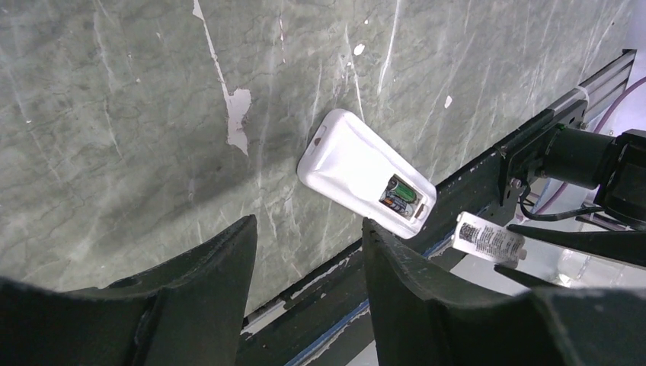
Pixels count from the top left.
The battery at [395, 186] lies roughly 4 inches from the fingertips.
